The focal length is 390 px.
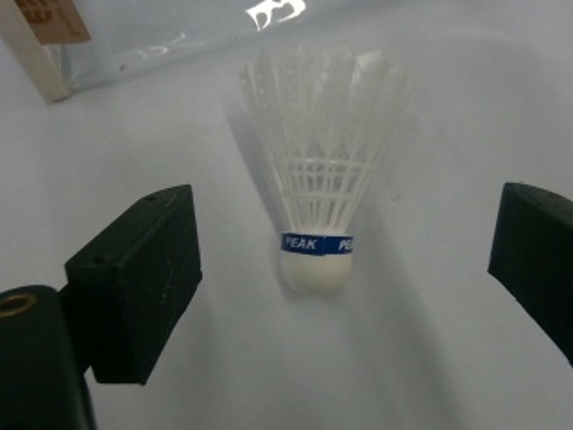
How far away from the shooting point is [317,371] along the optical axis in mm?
144

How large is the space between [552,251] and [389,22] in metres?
0.14

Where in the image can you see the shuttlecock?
(319, 192)

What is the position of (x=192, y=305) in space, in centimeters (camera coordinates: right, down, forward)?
(-3.6, 3.5, 15.4)

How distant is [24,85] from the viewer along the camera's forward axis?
18.6 centimetres

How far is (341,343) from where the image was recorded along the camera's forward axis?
146 millimetres

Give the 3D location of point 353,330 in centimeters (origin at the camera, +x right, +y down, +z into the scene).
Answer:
(2.6, 4.4, 14.7)

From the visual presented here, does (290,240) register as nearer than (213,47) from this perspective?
Yes

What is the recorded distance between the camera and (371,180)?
0.16m

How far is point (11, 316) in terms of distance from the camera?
2.57 inches

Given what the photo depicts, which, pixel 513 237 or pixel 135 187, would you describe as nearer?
pixel 513 237

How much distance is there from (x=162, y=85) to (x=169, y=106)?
0.039ft

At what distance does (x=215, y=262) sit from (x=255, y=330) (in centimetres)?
3.1

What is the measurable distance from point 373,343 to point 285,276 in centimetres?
4.2

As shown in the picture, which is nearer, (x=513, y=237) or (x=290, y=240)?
(x=513, y=237)

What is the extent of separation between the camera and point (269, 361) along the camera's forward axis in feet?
0.48

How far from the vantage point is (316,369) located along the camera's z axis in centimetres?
14.4

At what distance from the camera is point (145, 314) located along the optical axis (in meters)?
0.08
